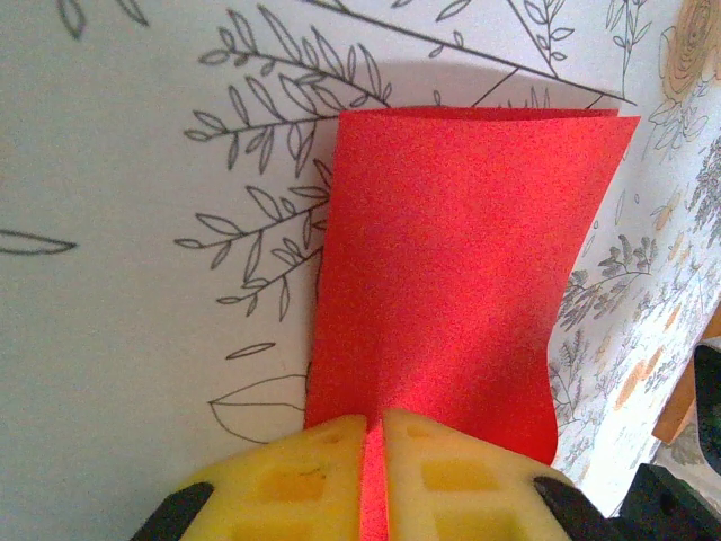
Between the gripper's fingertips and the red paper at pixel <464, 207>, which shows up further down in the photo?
The gripper's fingertips
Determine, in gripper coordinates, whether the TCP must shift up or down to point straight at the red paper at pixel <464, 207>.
Up
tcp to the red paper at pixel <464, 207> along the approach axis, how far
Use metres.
0.009 metres
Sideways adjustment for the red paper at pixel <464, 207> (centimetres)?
Right: 1.7 centimetres
